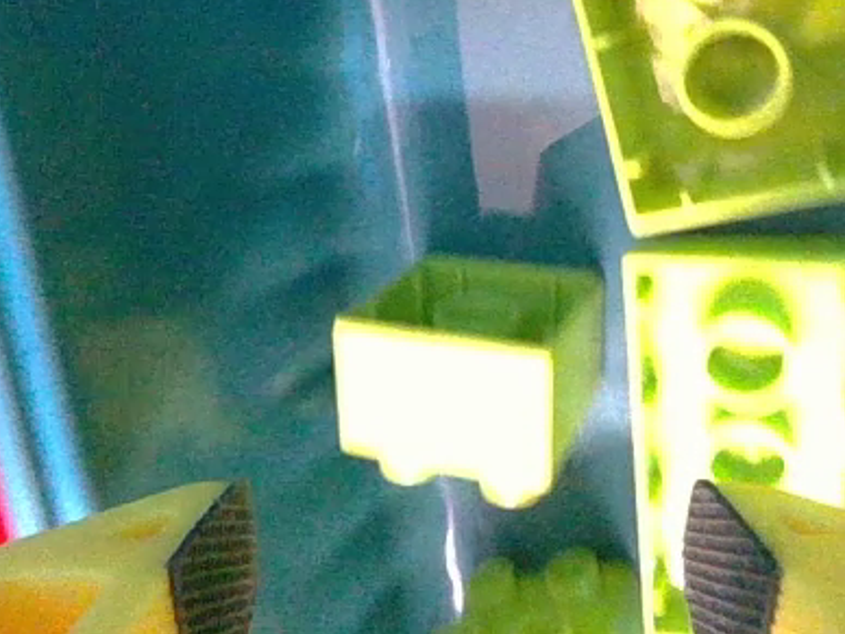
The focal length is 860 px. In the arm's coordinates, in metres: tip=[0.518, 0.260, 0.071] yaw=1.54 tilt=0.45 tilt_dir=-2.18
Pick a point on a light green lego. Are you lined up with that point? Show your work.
Light green lego: pixel (737, 62)
Where the gripper would land: (530, 432)
Offset right in the picture ≈ 0.023 m
Offset up in the picture ≈ 0.048 m
Picture right, in the arm's axes = (cos(yaw), sin(yaw)) = (cos(1.54), sin(1.54)) = (0.031, 1.000)
Picture up, in the arm's axes = (-sin(yaw), cos(yaw)) = (-1.000, 0.031)
Move = offset right · picture right + offset up · picture up = 0.023 · (0.031, 1.000) + 0.048 · (-1.000, 0.031) = (-0.047, 0.024) m
Goal = tip + move = (0.518, 0.260) + (-0.047, 0.024) = (0.471, 0.284) m
Distance to move = √((-0.047)² + 0.024²) = 0.053 m
Lined up (within 0.02 m)? 0.053 ≥ 0.02, so no
